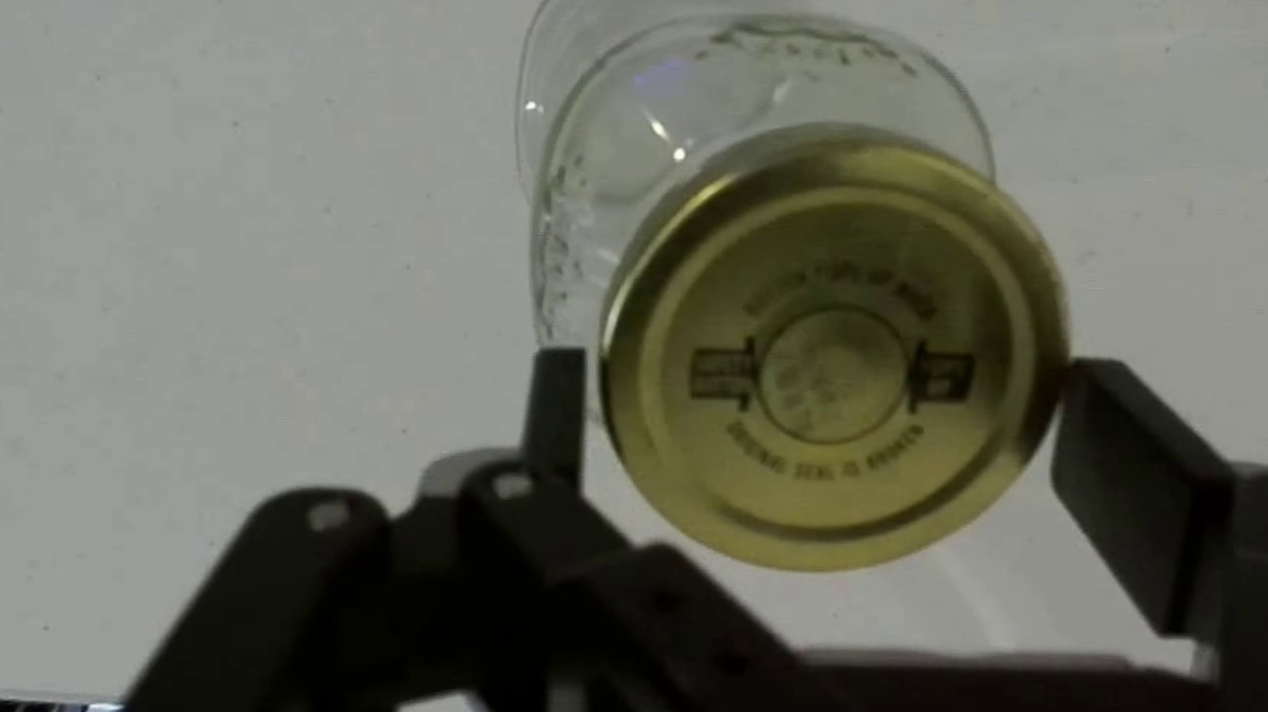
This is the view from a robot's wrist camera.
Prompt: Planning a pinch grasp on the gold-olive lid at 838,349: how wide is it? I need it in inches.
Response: 2.6 in, roughly.

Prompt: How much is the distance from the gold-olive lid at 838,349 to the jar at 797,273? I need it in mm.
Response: Just about 13 mm.

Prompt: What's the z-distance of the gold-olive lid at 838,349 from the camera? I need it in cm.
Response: It's roughly 15.7 cm from the lens.

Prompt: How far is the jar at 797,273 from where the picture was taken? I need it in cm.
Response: I'd estimate 15.2 cm.

